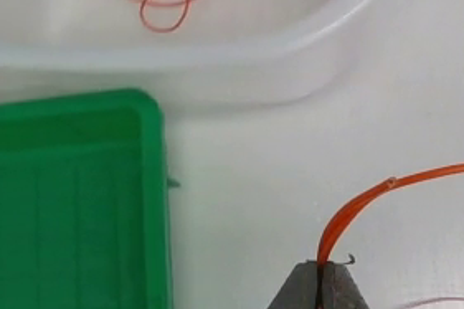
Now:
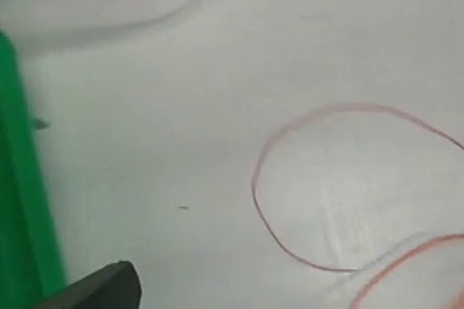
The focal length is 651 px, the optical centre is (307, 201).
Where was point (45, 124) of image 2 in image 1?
[177, 184]
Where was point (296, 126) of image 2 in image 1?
[406, 215]
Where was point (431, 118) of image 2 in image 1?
out of view
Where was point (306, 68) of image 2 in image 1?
[423, 161]
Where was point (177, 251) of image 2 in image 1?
out of view
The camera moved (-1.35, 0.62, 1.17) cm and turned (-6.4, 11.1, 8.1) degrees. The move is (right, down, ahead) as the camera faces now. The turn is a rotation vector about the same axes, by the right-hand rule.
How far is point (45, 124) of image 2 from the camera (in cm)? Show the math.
Same point in image 1: (177, 184)
Lens distortion: small
Without the rotation = (177, 184) rotated by (6.4, -11.1, -8.1) degrees = (31, 137)
Parallax in x = 31 − 45 = -14 px
Pixels from centre = 31 − 307 = -276 px
Depth = (focal length × move right − pixels from centre × move ahead) / parallax = (651 × (-1.35) − (-276) × 1.17) / (-14) = (-878.85 − (-322.92)) / (-14) = -555.93 / (-14) = 39.7 cm
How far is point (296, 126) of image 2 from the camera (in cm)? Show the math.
Same point in image 1: (406, 215)
Lens distortion: small
Without the rotation = (406, 215) rotated by (6.4, -11.1, -8.1) degrees = (275, 137)
Parallax in x = 275 − 296 = -21 px
Pixels from centre = 275 − 307 = -32 px
Depth = (focal length × move right − pixels from centre × move ahead) / parallax = (651 × (-1.35) − (-32) × 1.17) / (-21) = (-878.85 − (-37.44)) / (-21) = -841.41 / (-21) = 40.1 cm
